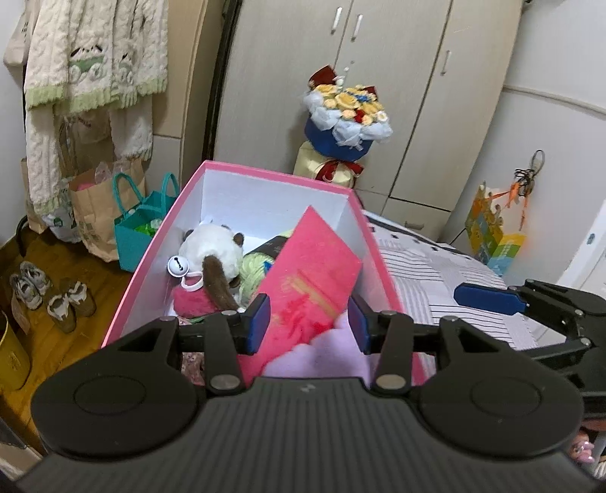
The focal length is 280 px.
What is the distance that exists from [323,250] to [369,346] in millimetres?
149

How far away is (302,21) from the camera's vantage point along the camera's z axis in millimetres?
735

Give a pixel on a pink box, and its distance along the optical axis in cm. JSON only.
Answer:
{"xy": [272, 176], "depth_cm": 36.3}

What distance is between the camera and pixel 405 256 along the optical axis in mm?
482

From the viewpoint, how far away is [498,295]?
17.0 centimetres

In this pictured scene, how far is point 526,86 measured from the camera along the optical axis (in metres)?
0.74

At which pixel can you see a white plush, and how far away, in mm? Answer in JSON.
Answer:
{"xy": [212, 250], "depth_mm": 263}

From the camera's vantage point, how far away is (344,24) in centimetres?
74.5

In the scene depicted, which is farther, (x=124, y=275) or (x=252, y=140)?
(x=124, y=275)

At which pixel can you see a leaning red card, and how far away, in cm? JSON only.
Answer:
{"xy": [314, 272], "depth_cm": 23.9}

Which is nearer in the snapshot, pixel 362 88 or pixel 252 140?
pixel 362 88

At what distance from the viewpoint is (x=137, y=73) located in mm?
721

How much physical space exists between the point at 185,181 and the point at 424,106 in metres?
1.04

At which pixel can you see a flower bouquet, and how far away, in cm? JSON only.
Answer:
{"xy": [347, 110], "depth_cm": 68.2}

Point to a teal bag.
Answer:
(140, 231)

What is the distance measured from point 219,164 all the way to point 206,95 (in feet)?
3.04

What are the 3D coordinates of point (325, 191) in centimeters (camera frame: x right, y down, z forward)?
(2.7, -5.7, 37.6)

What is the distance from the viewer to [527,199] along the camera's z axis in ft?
2.37

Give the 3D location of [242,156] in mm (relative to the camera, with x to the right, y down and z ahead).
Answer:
(-230, -287, 994)

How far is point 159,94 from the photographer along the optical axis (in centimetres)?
92.5

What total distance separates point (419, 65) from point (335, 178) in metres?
0.54

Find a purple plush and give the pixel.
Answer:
[322,356]

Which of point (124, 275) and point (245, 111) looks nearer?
point (245, 111)
